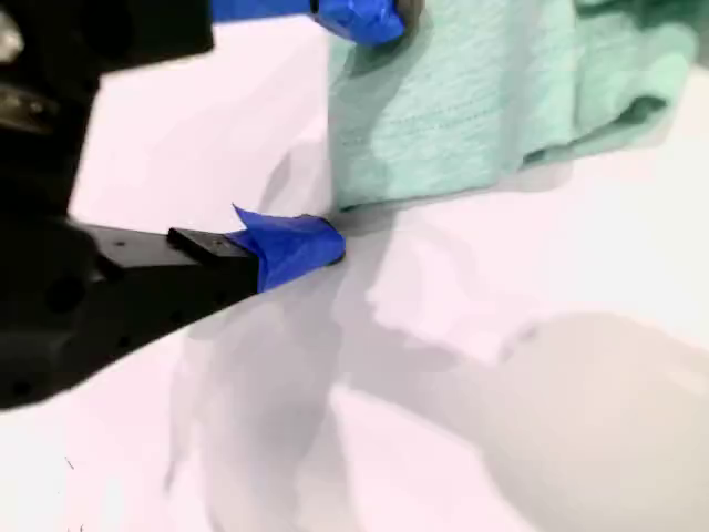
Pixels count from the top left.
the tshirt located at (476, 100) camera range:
7.9 centimetres.
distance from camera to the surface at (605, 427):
7.3 centimetres.
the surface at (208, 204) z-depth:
13.0 centimetres.
